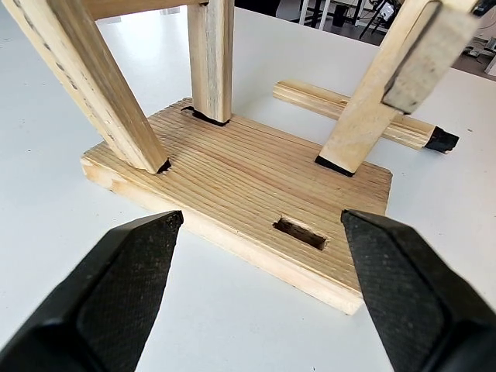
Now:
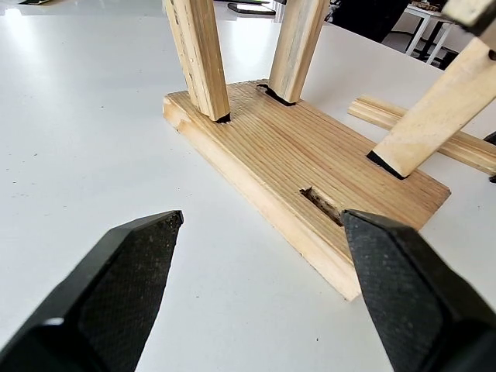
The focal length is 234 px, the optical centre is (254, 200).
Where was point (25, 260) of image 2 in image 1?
out of view
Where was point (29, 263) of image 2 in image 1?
out of view
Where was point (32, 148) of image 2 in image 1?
out of view
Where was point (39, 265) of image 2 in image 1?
out of view
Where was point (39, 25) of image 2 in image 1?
out of view
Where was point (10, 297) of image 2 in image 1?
out of view
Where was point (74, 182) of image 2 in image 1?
out of view
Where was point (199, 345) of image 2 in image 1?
out of view
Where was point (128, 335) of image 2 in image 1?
on the gripper
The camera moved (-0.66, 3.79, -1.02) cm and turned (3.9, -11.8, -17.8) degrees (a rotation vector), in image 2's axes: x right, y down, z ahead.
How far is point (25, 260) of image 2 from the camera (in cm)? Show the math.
In image 1: out of view, so can't triangulate
Depth ~ 12.9 cm
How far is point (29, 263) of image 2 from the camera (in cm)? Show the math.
In image 1: out of view, so can't triangulate
Depth ~ 12.8 cm
